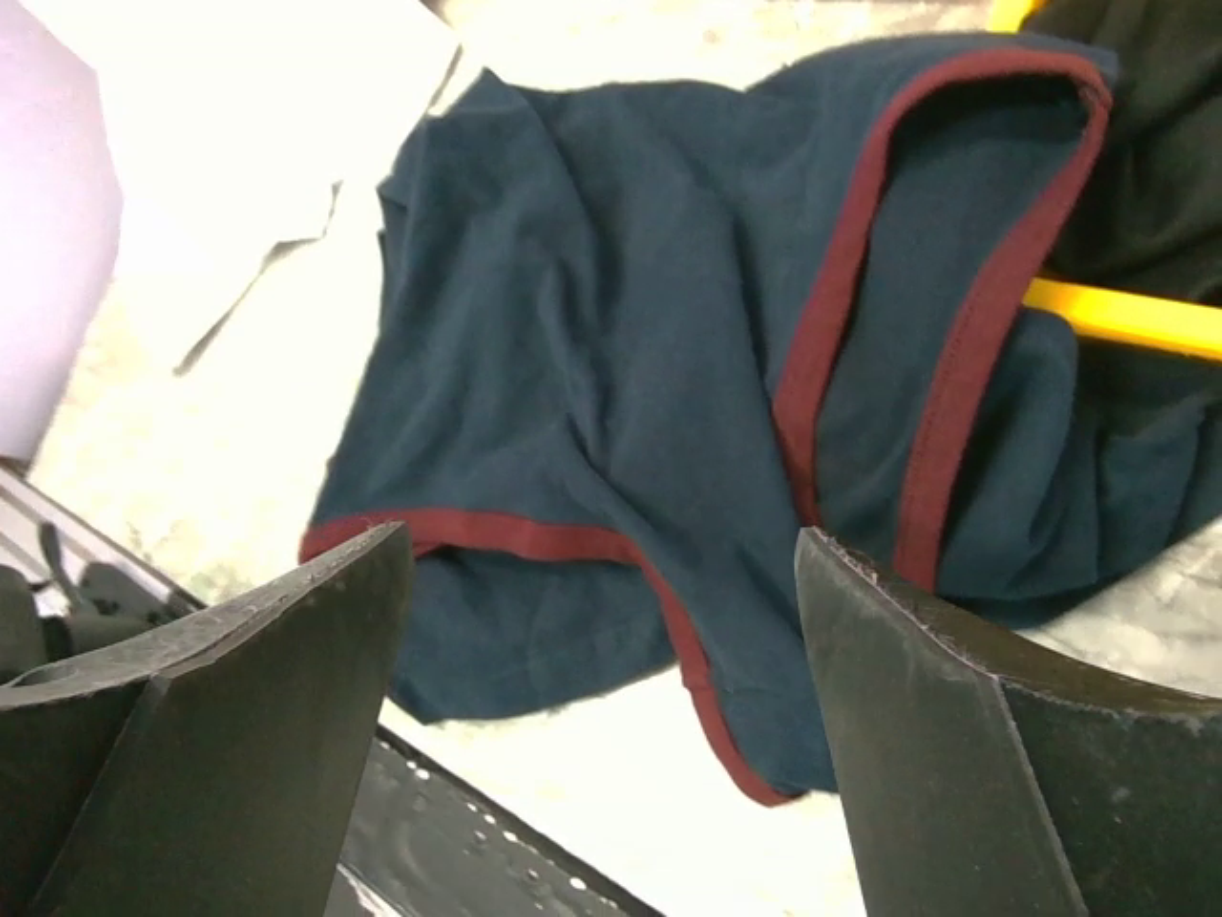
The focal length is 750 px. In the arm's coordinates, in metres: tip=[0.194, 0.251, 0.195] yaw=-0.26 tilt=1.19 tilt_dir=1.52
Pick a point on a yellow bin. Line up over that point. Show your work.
Yellow bin: at (1152, 323)
Going straight down, the gripper lands at: (821, 606)
Gap right in the image ≈ 0.119 m
Gap up in the image ≈ 0.075 m
Image right, in the arm's axes = (cos(yaw), sin(yaw)) = (cos(-0.26), sin(-0.26)) = (0.966, -0.257)
Image up, in the arm's axes = (-sin(yaw), cos(yaw)) = (0.257, 0.966)
Move = gap right × image right + gap up × image up = 0.119 × (0.966, -0.257) + 0.075 × (0.257, 0.966) = (0.134, 0.042) m
Goal = tip + move = (0.194, 0.251) + (0.134, 0.042) = (0.328, 0.293) m
Length of the move = √(0.134² + 0.042²) = 0.140 m
Already lined up (within 0.02 m)? 0.140 ≥ 0.02, so no
